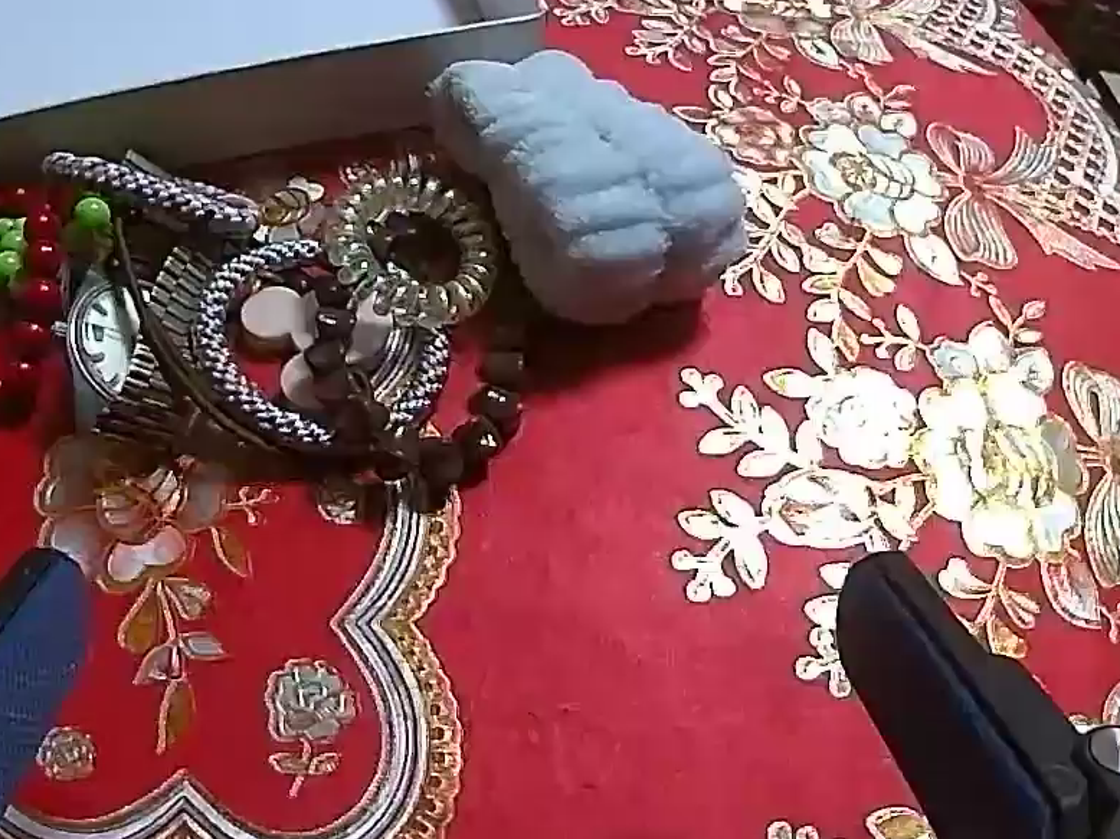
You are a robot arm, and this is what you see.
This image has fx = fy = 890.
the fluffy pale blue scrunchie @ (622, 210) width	0.049 meters
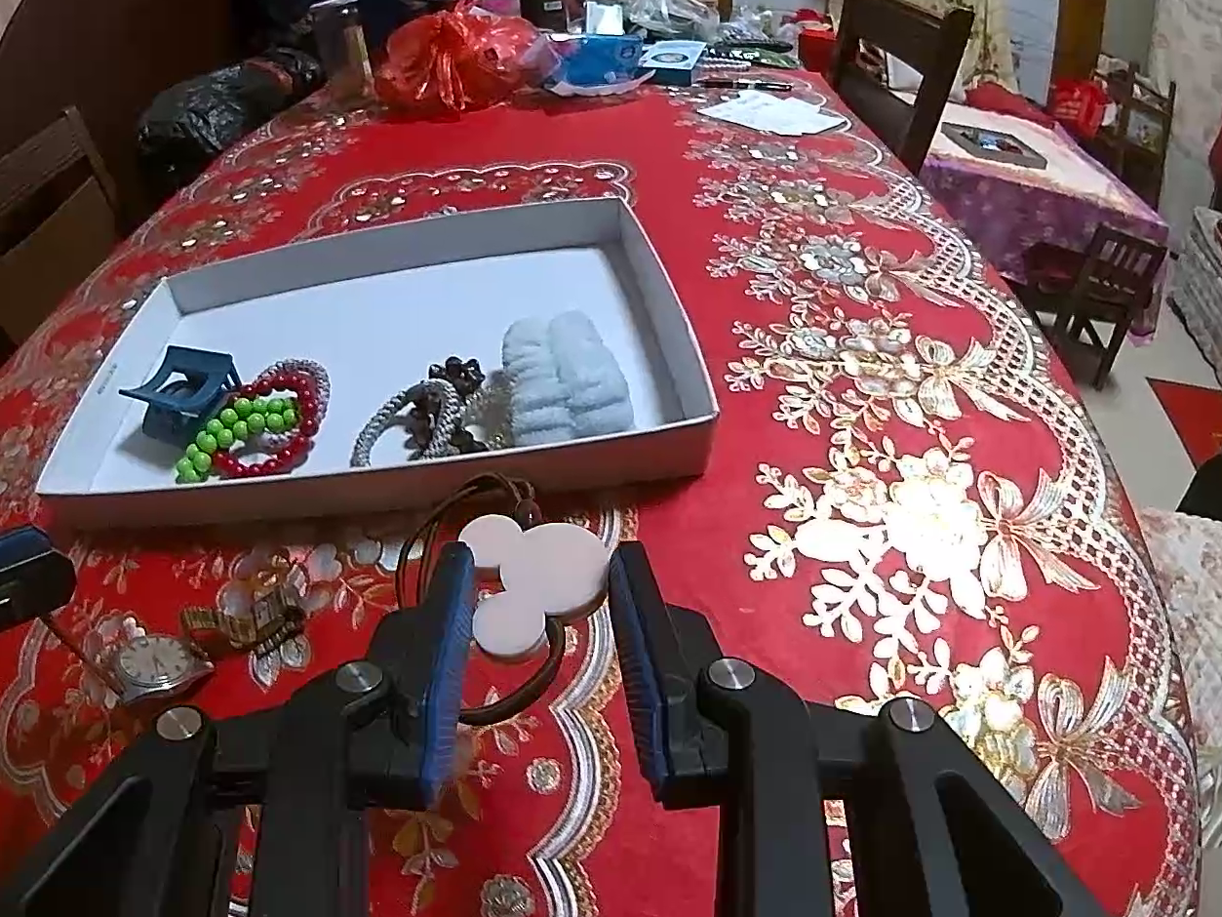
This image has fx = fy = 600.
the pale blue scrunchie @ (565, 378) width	0.045 meters
